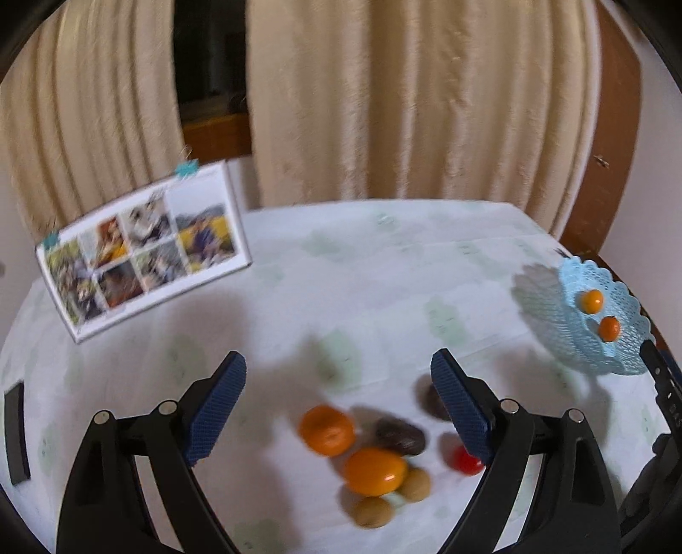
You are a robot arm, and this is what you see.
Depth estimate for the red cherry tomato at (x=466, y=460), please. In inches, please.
5.5 in, roughly.
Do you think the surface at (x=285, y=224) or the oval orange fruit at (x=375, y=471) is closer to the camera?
The oval orange fruit at (x=375, y=471), by the look of it.
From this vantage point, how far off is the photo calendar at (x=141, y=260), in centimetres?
It's roughly 25.2 cm from the lens.
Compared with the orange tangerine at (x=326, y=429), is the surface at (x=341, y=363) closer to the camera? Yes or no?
no
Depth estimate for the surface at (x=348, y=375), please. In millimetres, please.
The surface at (x=348, y=375) sits about 222 mm away.
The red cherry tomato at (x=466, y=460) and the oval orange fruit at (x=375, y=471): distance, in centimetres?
7.1 cm or so.
